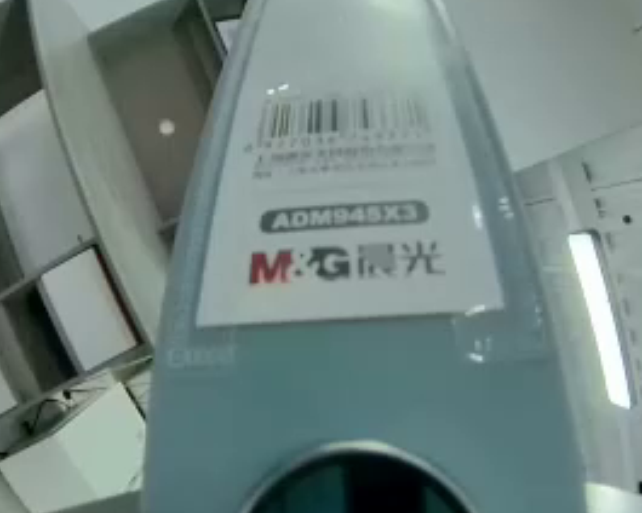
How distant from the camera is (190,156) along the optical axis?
1088 mm

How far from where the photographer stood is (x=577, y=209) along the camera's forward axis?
6.782 ft

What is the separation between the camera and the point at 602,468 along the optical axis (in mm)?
2693

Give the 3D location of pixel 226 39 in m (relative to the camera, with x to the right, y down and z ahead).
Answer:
(-0.308, -0.686, 1.083)

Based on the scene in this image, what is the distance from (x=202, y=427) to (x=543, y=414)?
0.253ft

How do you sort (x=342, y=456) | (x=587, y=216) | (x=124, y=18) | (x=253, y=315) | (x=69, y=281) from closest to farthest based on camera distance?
(x=342, y=456), (x=253, y=315), (x=69, y=281), (x=124, y=18), (x=587, y=216)

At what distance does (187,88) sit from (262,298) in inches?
47.39

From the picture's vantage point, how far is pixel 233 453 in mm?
73

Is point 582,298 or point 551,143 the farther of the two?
point 582,298

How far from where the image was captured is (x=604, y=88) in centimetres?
127.4

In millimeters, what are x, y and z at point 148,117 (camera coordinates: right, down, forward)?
(-535, -434, 1079)

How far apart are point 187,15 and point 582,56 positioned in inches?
61.46

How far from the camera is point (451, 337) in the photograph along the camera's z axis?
79 millimetres

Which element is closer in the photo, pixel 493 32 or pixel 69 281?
pixel 69 281

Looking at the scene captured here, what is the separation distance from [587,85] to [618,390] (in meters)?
1.846

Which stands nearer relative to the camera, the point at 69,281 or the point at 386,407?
the point at 386,407

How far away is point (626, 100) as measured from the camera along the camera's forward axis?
50.63 inches

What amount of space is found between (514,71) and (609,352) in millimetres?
1746

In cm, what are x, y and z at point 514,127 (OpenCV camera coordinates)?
(70.5, -49.9, 121.8)

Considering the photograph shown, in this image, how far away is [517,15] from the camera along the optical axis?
1.235 metres

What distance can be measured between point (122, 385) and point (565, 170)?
105.55 inches

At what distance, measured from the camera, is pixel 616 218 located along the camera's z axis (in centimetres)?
191.3

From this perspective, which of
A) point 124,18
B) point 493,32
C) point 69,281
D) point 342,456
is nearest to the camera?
point 342,456
